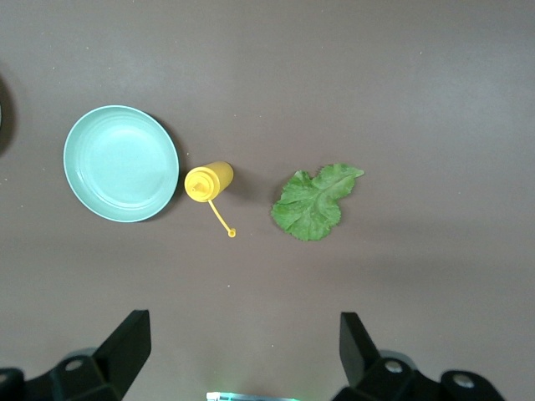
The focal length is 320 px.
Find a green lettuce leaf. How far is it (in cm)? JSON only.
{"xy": [305, 212], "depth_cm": 56.7}
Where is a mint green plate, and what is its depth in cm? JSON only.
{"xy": [119, 154], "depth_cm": 56.1}
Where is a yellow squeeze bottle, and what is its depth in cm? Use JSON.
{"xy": [205, 181], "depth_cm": 41.7}
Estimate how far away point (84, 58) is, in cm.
53.6
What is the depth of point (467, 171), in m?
0.552
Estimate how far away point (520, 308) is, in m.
0.600
